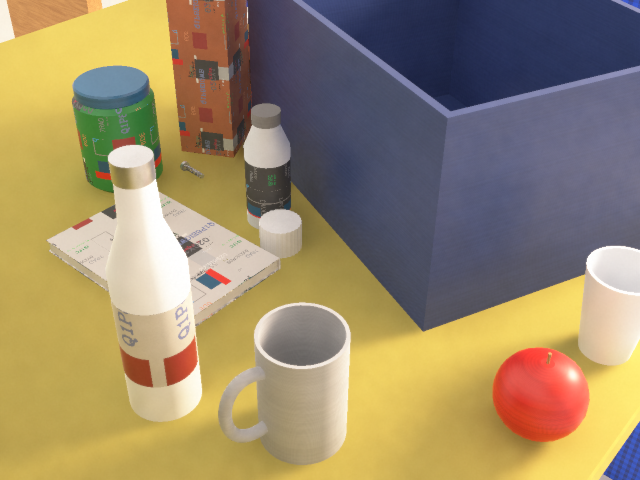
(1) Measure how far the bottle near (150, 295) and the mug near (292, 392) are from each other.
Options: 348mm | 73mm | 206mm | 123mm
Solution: 123mm
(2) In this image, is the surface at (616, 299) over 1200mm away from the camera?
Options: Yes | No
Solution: No
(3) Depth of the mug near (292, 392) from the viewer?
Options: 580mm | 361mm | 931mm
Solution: 580mm
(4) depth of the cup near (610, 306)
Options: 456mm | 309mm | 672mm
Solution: 672mm
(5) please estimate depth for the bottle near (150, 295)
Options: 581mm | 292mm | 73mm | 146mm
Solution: 581mm
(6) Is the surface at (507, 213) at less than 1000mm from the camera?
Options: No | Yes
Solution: Yes
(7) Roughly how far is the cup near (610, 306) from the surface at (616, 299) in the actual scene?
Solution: 10mm
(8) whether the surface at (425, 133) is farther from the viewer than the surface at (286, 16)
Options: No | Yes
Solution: No
